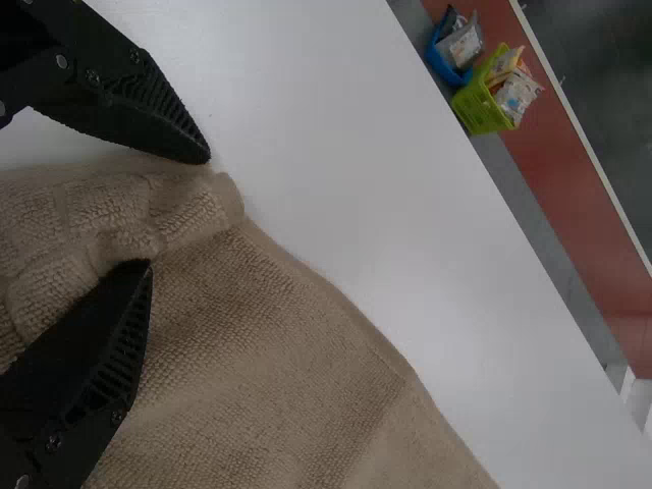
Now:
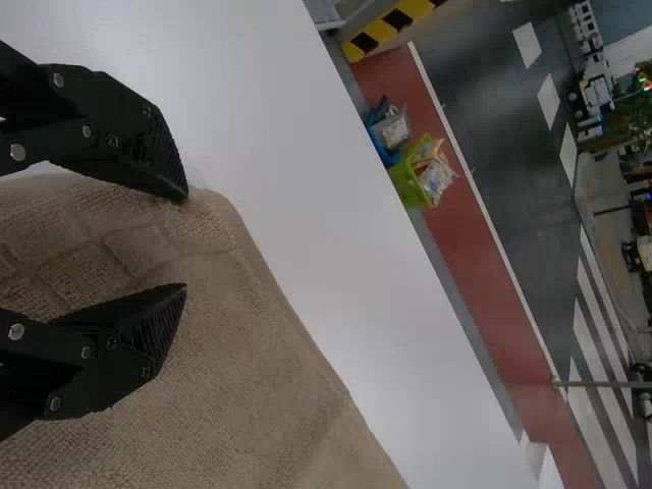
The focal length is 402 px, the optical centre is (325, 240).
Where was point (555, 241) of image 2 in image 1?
out of view
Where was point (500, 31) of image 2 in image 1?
out of view
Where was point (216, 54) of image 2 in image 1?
out of view
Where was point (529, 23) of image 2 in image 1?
out of view
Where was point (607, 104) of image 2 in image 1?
out of view
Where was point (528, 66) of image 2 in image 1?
out of view
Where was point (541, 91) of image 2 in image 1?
out of view
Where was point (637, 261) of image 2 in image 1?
out of view
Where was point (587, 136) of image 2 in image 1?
out of view
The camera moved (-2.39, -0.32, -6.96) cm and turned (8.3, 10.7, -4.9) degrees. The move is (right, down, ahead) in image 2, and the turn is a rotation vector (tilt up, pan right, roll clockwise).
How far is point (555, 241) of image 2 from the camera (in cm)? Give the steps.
In image 1: out of view, so can't triangulate
Depth: about 429.8 cm
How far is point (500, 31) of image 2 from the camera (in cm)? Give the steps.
In image 1: out of view, so can't triangulate
Depth: about 481.2 cm
